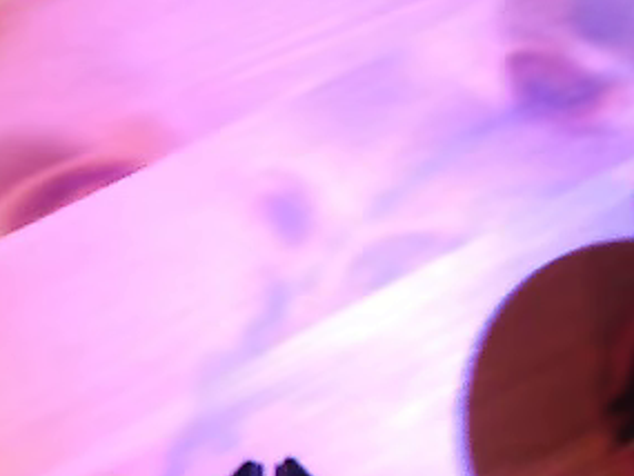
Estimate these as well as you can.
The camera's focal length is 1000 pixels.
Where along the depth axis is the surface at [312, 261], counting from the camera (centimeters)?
I'd say 22.4 centimeters.
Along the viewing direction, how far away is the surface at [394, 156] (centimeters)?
The depth is 23.2 centimeters.
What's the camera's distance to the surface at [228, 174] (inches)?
I'd say 8.9 inches.
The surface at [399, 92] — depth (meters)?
0.235 meters or so.
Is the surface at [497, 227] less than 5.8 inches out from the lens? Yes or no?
no
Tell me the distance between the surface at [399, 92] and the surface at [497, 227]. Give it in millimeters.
About 38 millimeters.
